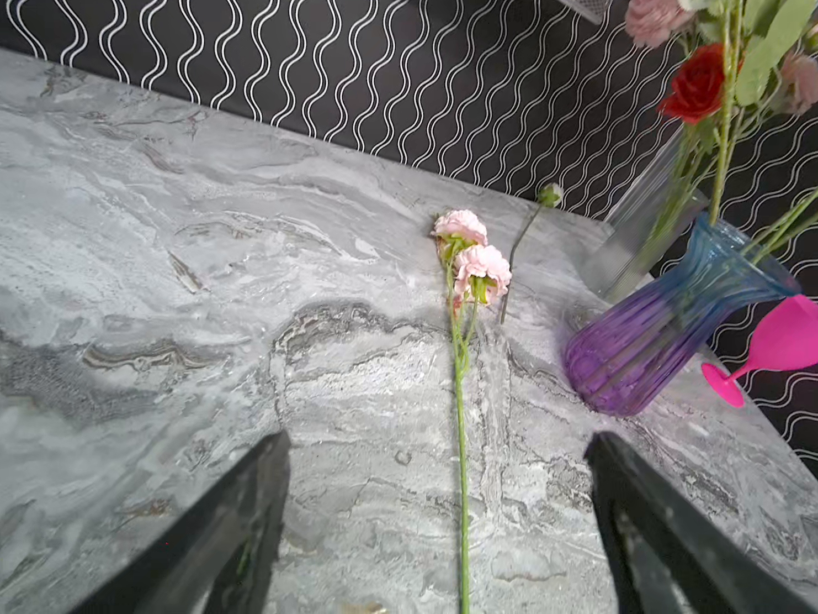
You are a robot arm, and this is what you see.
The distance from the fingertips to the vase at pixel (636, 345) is 369 millimetres.
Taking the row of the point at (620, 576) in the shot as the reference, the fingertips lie above it.
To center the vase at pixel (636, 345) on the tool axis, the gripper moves 212 millimetres right and 166 millimetres down.
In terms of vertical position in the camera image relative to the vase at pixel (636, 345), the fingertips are further down.
